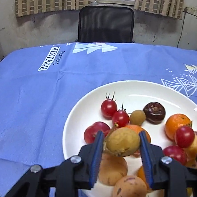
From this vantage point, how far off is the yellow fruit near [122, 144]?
4.0 in

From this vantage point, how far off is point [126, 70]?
14.6 in

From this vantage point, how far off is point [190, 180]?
2.2 in

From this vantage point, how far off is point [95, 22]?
36.4 in

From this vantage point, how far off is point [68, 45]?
19.7 in

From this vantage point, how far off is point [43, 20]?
41.6 in

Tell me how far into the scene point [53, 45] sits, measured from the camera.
20.1 in

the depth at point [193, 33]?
43.1 in

